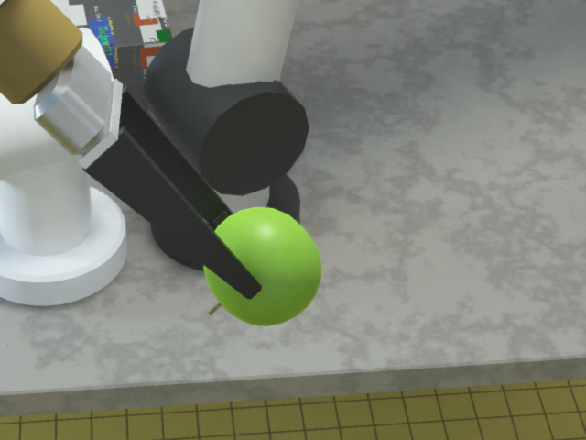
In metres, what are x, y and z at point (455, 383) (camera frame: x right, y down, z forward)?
(0.137, 0.137, 1.236)

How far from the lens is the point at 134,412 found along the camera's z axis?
2.164 meters

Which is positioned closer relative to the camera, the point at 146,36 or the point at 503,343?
the point at 503,343

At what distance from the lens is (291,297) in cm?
79.5

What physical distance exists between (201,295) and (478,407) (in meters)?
1.006

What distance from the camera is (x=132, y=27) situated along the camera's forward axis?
144.7 cm

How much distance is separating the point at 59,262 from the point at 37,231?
0.033m

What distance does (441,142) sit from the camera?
1452mm

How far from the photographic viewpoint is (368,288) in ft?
4.227

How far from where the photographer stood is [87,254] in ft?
4.133

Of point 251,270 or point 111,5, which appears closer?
point 251,270

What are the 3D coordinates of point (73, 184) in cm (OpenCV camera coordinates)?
(-18.2, -2.9, 122.4)

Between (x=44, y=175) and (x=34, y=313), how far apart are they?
0.420ft

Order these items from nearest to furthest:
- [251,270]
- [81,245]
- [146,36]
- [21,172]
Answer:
[251,270] < [21,172] < [81,245] < [146,36]

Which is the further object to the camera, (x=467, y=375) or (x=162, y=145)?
(x=467, y=375)

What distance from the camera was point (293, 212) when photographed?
1311 mm

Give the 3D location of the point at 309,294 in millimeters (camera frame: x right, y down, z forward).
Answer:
(9, 41, 804)

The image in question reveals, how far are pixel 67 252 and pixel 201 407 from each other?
951 millimetres

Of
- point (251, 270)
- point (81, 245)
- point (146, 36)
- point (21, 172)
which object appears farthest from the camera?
point (146, 36)

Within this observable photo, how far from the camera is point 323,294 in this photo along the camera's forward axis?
4.202 feet

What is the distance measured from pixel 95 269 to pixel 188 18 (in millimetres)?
445

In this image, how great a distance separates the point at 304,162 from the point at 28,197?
12.22 inches

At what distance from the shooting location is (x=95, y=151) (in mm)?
735
